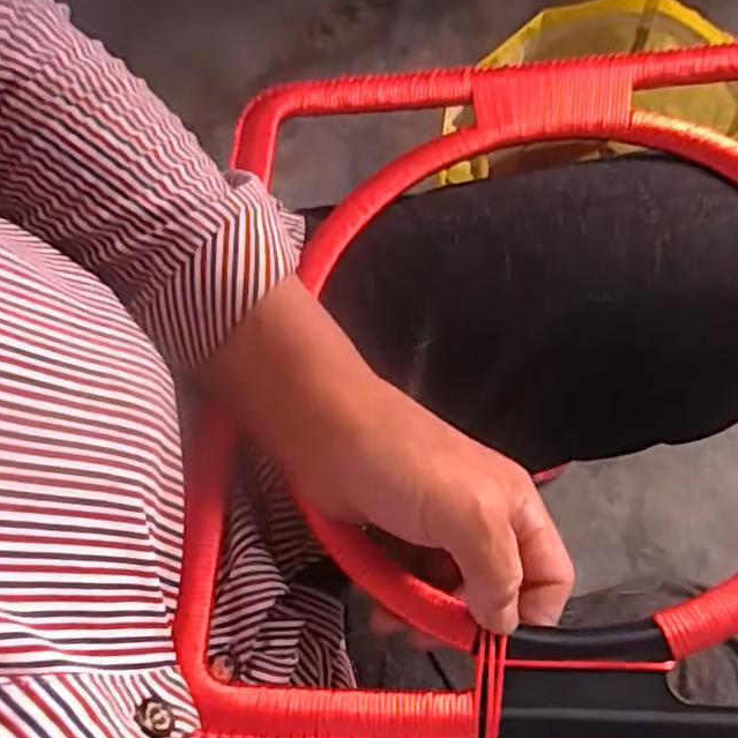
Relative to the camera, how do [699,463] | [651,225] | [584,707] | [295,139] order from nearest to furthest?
[584,707], [651,225], [699,463], [295,139]

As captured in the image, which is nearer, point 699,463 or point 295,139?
point 699,463

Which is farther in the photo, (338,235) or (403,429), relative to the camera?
(338,235)

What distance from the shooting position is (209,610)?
295 mm

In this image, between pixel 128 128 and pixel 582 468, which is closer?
pixel 128 128

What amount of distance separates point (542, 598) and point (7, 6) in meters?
0.309

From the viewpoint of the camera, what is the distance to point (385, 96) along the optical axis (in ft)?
1.337

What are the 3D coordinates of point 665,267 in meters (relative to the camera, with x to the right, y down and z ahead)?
(0.140, -0.046, 0.335)

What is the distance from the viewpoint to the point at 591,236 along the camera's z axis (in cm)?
34.0

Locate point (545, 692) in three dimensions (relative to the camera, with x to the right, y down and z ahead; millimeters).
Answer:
(70, 128, 267)

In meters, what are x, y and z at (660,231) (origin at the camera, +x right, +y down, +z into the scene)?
(0.137, -0.063, 0.335)

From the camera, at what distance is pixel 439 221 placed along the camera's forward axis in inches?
14.19

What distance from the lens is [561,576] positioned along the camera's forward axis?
0.936 ft

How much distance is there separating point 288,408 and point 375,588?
3.29 inches

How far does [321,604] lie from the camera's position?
1.089 feet

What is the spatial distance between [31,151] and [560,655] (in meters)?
0.286

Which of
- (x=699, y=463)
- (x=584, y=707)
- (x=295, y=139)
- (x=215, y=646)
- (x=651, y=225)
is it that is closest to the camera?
(x=584, y=707)

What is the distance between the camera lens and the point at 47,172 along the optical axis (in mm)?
299

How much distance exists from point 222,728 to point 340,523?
9.2 cm

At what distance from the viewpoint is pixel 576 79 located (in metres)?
0.389

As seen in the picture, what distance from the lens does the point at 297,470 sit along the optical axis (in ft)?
0.986

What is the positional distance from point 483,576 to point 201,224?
171mm

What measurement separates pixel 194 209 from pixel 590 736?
0.837 ft
